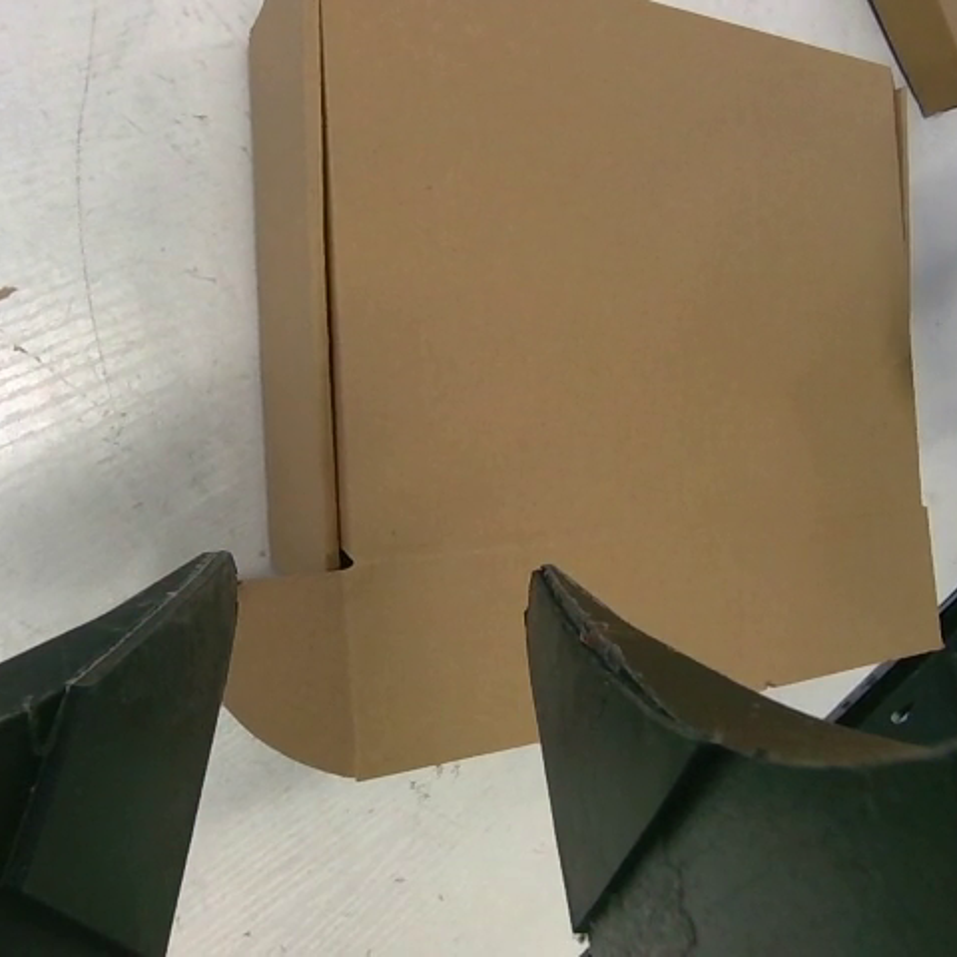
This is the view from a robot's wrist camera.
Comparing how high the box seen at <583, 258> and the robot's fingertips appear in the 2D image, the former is higher.
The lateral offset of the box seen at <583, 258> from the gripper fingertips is 6.0 cm to the right.
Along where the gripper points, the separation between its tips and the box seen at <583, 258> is 13.6 cm.
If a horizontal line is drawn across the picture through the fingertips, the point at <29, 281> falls above it.
